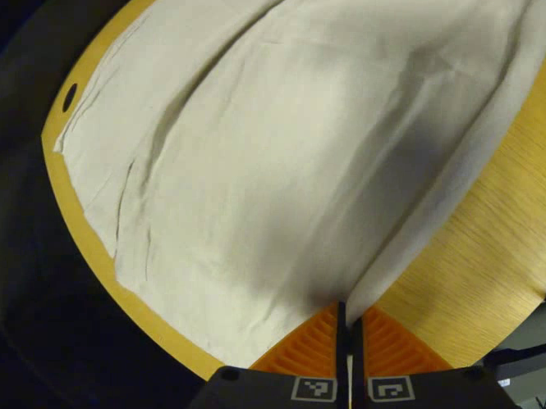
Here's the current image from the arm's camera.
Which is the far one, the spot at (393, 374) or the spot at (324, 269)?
The spot at (324, 269).
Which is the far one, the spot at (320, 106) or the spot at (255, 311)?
The spot at (255, 311).
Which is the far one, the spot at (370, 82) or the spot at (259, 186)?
The spot at (259, 186).
